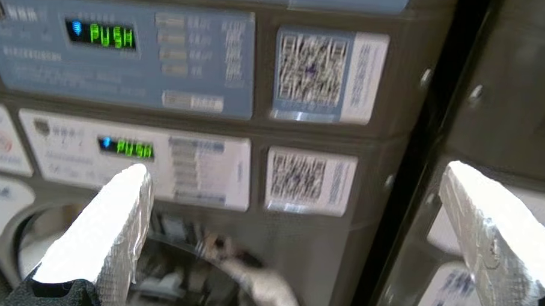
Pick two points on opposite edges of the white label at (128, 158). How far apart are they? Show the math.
Physical size ≈ 27.8 cm
Edge pixels: (31, 146), (249, 175)
Size in the image = √((249 - 31)² + (175 - 146)²) = 220 px
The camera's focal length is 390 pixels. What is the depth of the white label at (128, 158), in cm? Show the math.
Distance from the camera = focal length × physical size / size in the image = 390 × 27.8 / 220 = 49.3 cm
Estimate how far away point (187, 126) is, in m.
0.43
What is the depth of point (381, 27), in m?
0.34
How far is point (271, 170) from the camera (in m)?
0.46
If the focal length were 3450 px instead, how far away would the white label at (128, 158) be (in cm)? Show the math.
Distance from the camera = focal length × physical size / size in the image = 3450 × 27.8 / 220 = 436.0 cm
